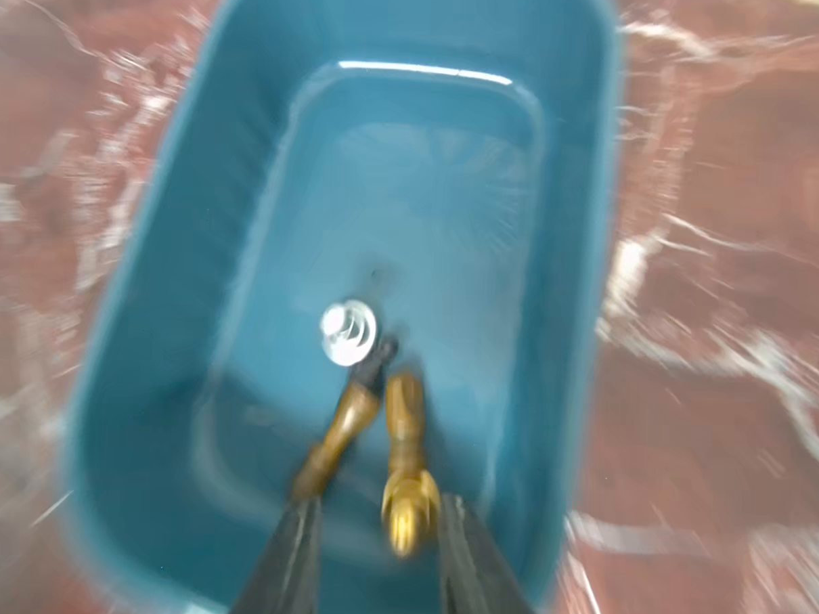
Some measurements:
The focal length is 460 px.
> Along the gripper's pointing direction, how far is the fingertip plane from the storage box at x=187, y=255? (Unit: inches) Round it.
Roughly 4 in
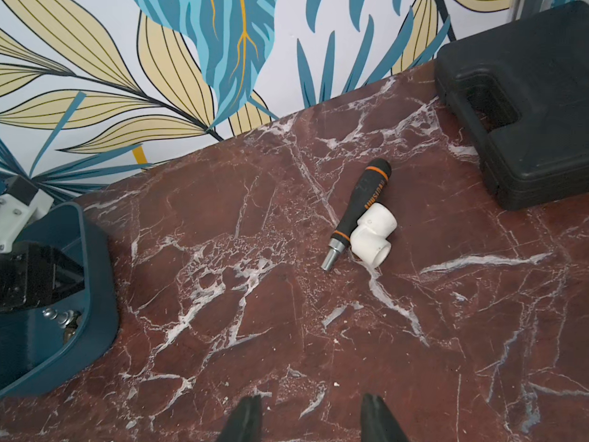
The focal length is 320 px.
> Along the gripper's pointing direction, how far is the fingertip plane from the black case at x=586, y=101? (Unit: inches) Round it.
Roughly 11 in
